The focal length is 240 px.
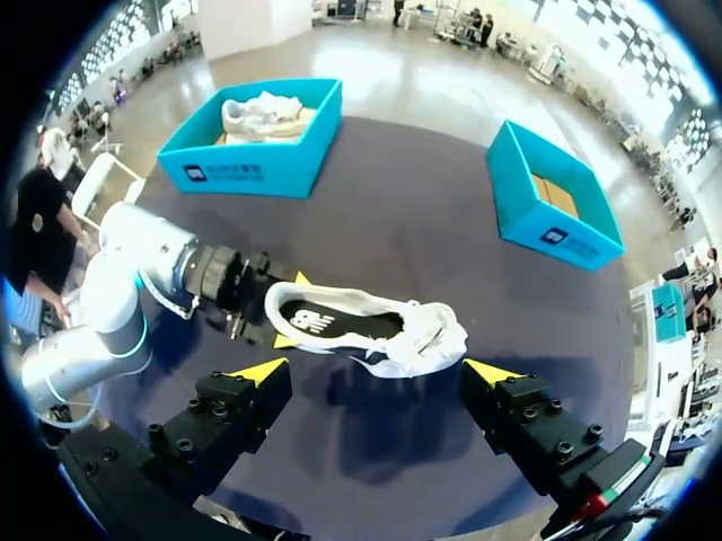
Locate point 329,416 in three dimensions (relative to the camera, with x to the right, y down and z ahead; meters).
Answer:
(-0.071, 0.213, 0.312)

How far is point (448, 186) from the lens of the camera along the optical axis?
0.497 m

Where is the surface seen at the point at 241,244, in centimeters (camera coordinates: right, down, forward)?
(-25.4, -6.2, 39.4)

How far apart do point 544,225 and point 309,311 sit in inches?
18.31

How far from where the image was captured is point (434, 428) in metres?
0.319

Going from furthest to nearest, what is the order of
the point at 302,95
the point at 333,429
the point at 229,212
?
the point at 302,95, the point at 229,212, the point at 333,429

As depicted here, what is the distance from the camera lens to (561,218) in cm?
34.8

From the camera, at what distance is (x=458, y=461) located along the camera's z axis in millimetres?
298

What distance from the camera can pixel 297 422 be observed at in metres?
0.302

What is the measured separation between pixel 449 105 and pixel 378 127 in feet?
1.789

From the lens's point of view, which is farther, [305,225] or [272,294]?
[305,225]

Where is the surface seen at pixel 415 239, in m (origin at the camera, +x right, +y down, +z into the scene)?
(0.072, -0.070, 0.435)

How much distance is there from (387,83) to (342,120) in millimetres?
571

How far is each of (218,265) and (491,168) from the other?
63.6 cm

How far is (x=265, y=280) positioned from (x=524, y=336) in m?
0.490

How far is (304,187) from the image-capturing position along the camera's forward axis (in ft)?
1.357

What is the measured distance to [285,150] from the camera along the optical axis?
32.3 cm

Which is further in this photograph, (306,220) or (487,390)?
(306,220)

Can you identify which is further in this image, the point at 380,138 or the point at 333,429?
the point at 380,138

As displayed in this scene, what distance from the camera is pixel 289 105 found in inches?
16.55

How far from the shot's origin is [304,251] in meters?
0.401

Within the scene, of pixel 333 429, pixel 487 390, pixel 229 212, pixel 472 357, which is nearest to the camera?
pixel 487 390

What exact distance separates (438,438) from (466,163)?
2.029ft
